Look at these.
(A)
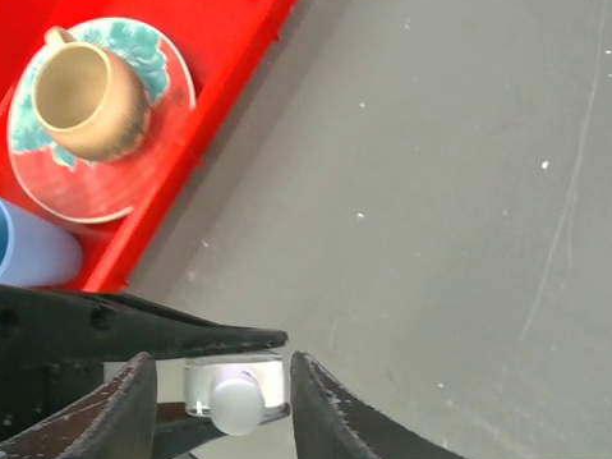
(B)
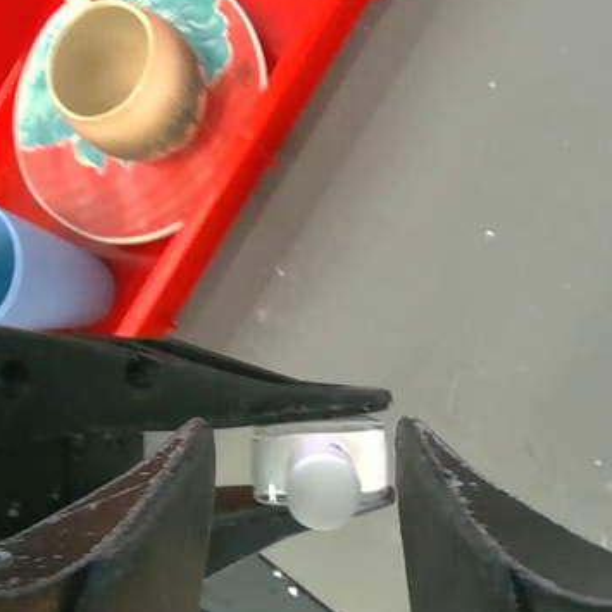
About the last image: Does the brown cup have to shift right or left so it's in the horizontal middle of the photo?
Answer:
right
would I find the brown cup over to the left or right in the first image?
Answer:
left
